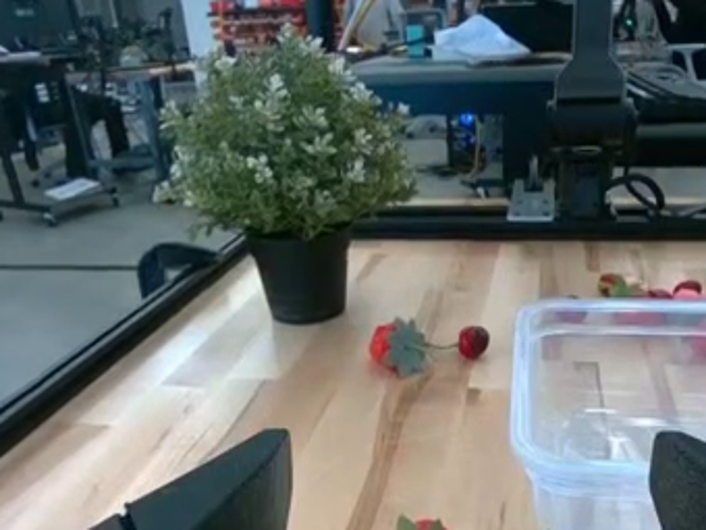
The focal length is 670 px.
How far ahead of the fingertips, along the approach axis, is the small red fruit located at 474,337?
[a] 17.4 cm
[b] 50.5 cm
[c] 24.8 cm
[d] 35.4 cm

d

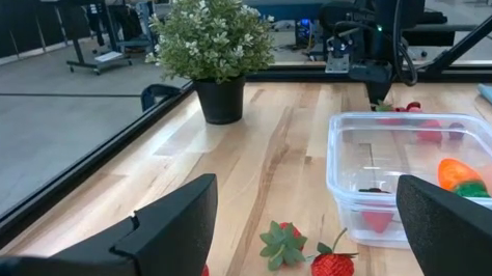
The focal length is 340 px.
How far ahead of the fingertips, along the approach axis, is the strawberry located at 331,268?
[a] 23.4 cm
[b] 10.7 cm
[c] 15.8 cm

b

